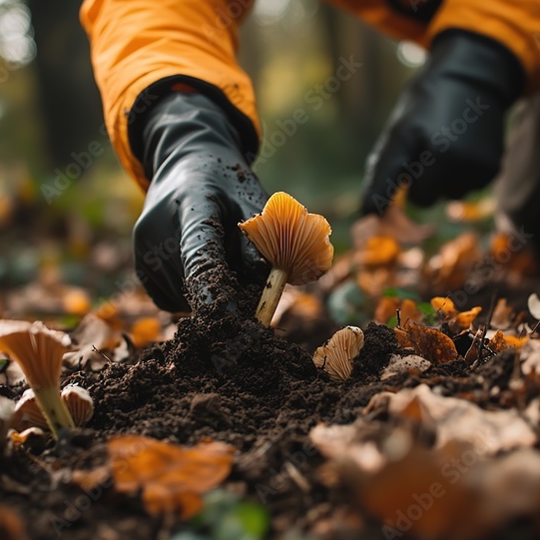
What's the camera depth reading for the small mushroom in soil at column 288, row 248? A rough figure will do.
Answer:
58 centimeters
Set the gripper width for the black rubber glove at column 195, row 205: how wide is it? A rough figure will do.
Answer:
9 centimeters
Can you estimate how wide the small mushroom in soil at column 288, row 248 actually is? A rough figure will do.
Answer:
6 centimeters
